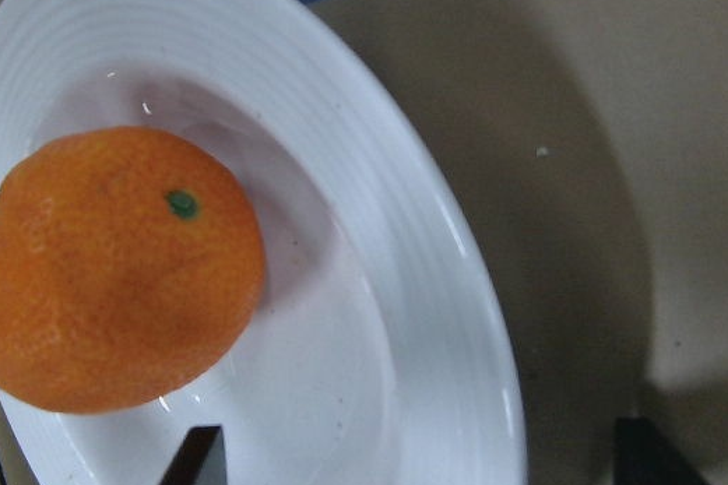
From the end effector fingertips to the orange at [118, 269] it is 8.1 cm.
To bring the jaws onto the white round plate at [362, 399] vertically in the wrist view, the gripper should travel 0.3 cm up.
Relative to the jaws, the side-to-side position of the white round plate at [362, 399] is 1.3 cm to the left.
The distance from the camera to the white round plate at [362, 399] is 17.6 cm.
